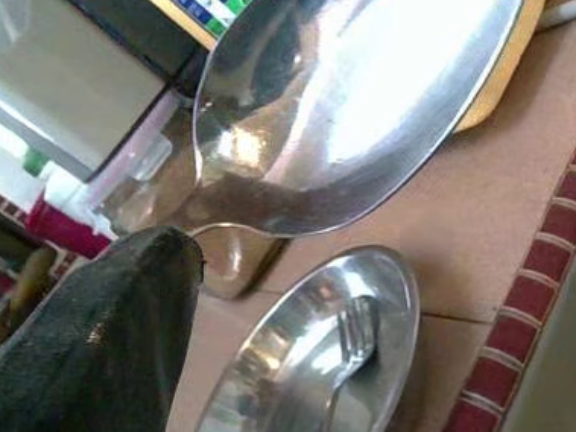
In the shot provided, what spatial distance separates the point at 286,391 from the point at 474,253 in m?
0.124

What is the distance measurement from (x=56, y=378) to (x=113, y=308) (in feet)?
0.038

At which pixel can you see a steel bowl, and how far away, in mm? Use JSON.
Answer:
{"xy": [298, 423], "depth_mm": 304}

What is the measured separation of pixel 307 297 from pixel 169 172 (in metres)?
0.189

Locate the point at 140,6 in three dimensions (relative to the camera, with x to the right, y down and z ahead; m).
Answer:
(-0.098, -0.140, 0.415)

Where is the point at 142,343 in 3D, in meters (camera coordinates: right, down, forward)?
(-0.018, 0.016, 0.077)

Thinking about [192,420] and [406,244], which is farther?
[192,420]

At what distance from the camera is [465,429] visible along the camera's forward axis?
23.0cm

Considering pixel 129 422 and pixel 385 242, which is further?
pixel 385 242

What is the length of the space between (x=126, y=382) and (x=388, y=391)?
209mm

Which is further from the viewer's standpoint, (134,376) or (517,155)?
(517,155)

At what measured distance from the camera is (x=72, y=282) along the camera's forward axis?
79 millimetres

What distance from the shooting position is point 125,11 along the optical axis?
0.437 meters

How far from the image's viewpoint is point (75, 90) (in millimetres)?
476

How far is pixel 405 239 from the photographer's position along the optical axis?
360mm

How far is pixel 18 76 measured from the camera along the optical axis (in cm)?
46.4

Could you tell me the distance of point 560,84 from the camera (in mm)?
322

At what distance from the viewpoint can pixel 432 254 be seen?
1.069 feet

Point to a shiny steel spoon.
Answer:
(359,57)
